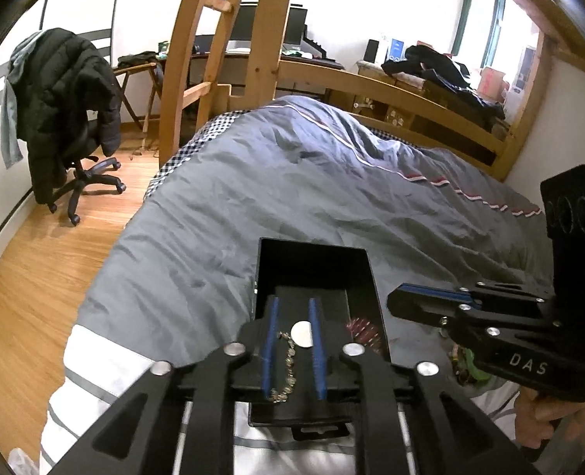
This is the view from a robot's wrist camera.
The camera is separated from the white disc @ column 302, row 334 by 24.2 centimetres.
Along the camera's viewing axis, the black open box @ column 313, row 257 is 26.2 centimetres out.
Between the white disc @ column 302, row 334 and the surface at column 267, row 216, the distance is 15.3 centimetres.
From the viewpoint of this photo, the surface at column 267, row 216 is 30.8 centimetres away.
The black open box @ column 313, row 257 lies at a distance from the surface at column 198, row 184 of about 17.6 centimetres.
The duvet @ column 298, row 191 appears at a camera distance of 35.9 centimetres.
